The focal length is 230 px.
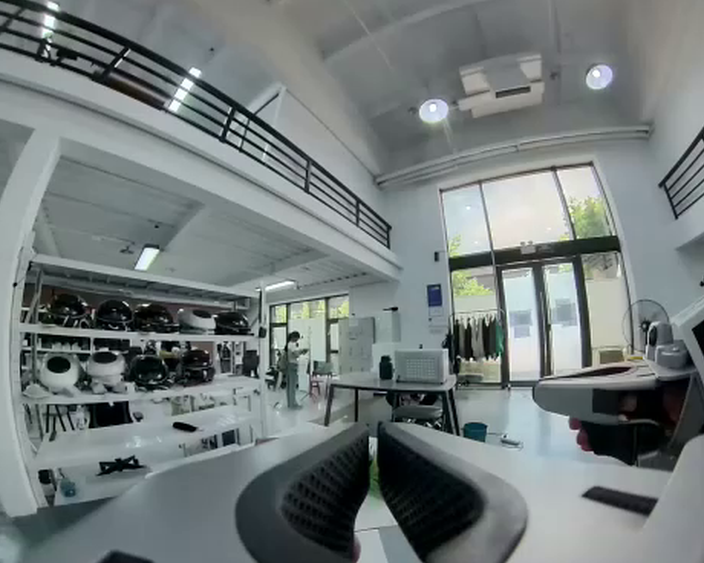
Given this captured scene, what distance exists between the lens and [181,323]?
5.888 feet

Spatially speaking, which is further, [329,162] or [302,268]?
[302,268]

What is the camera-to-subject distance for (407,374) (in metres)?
1.824

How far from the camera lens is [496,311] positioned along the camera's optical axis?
406.0 centimetres

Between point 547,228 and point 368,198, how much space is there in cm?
394.2

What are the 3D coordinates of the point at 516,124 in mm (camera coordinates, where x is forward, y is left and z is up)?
(3806, -3375, 3451)

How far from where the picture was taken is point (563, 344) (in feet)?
10.910

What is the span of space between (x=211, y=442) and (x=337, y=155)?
5.120 meters

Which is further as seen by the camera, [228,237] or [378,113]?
[378,113]

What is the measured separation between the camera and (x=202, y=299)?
2.329 meters

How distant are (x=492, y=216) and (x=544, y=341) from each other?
9.405 feet

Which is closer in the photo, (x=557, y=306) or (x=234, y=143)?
(x=234, y=143)

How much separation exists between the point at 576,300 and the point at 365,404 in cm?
461.8

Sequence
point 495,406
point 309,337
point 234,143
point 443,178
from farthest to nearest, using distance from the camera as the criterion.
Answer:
point 309,337 → point 443,178 → point 495,406 → point 234,143

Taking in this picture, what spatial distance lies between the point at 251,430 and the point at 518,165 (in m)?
6.909

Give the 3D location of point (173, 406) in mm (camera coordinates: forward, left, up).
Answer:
(2301, 2282, -1495)

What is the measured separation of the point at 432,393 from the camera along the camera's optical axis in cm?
155.7

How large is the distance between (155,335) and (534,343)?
216.74 inches

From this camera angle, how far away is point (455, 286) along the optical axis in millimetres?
4598

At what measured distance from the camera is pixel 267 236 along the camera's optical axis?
11.194 feet

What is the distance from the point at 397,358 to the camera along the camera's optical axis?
75.20 inches

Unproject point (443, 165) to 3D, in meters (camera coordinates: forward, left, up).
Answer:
(4.840, -2.018, 2.679)

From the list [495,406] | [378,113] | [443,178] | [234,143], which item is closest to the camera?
[234,143]
